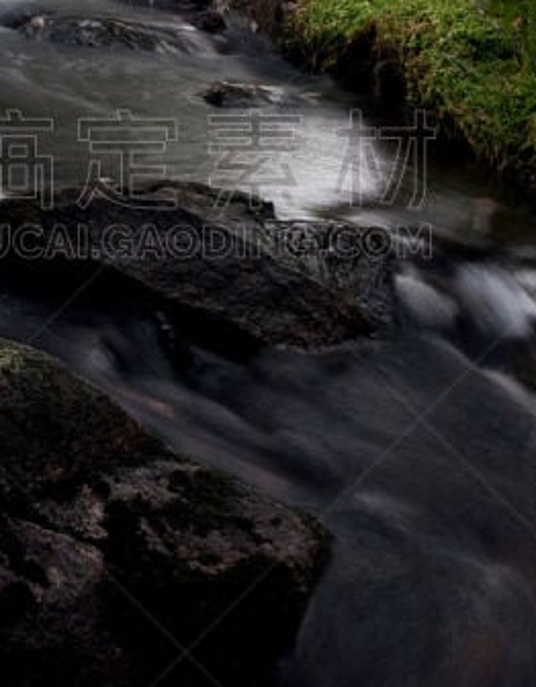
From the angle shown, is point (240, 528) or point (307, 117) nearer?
point (240, 528)

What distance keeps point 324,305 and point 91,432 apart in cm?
139

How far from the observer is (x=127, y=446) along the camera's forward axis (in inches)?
115

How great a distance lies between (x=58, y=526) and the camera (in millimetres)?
2659

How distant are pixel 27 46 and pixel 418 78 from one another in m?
2.30

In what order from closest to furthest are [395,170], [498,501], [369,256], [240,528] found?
[240,528]
[498,501]
[369,256]
[395,170]

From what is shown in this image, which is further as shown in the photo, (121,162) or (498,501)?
(121,162)

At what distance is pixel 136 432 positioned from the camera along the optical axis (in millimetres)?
2969

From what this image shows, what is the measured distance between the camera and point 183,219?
13.2 ft

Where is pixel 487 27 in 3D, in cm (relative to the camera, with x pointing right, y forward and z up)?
(109, 563, 156)

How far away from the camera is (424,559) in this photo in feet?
10.9

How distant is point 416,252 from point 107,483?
2.10 metres

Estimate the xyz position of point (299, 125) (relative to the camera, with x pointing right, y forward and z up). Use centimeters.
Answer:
(16, 572, 109)

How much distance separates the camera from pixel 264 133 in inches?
220

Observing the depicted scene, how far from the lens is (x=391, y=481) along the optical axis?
360cm

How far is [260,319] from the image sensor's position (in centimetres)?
397

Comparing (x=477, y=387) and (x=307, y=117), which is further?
(x=307, y=117)

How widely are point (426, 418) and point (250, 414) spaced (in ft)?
1.94

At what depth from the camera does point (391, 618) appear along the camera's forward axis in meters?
3.12

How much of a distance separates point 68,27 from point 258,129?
168cm

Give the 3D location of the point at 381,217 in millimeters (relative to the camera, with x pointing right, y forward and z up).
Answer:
(468, 4793, 523)

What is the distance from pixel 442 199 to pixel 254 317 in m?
1.42

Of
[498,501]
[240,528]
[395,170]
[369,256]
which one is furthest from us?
[395,170]
